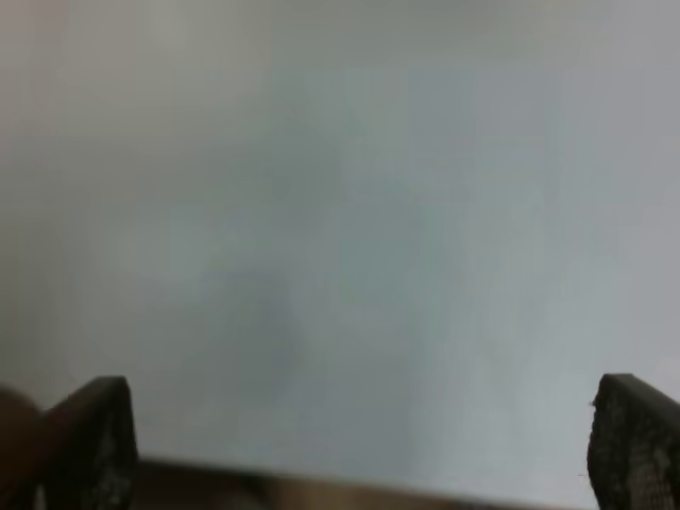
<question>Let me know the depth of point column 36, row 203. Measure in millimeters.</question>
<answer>331mm.</answer>
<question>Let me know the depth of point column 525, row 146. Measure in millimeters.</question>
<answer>330mm.</answer>
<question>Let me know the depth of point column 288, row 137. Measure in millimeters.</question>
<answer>331mm.</answer>
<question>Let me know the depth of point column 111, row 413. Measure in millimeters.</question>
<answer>109mm.</answer>
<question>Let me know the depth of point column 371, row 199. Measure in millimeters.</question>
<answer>330mm.</answer>
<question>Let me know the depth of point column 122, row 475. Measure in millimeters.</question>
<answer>114mm.</answer>
